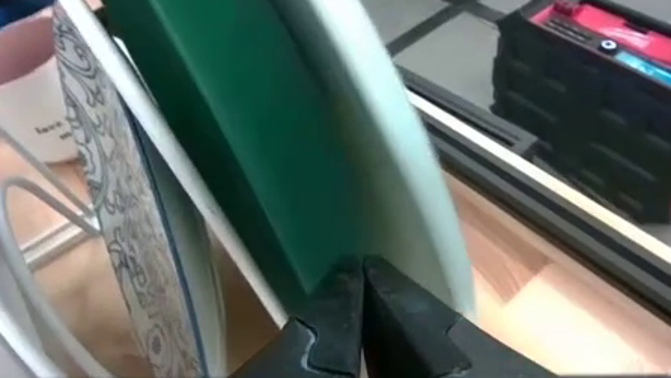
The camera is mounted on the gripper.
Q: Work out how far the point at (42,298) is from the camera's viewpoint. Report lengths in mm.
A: 173 millimeters
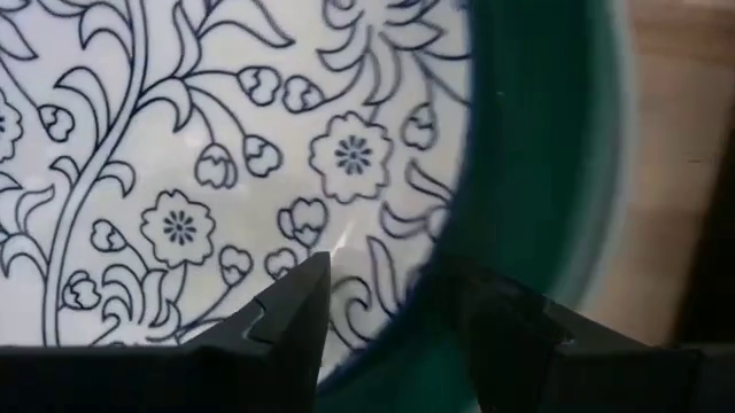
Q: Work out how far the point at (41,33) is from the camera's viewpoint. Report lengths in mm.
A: 121 millimeters
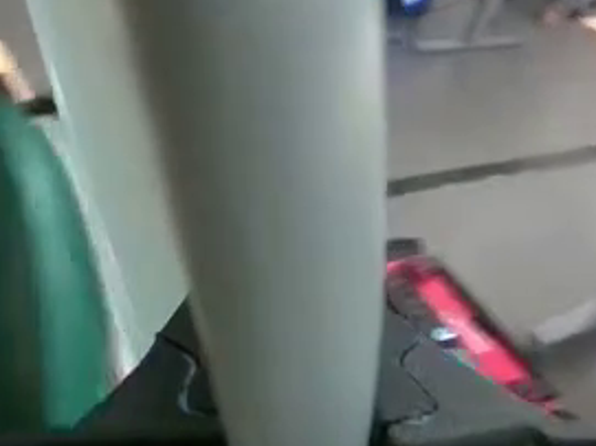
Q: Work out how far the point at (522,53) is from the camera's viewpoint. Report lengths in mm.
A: 3619 millimeters
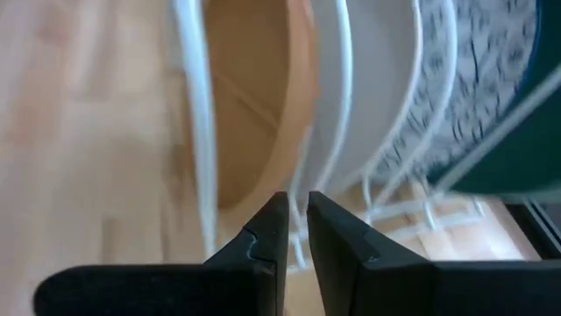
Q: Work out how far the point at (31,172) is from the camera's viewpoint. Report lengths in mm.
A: 236 millimeters
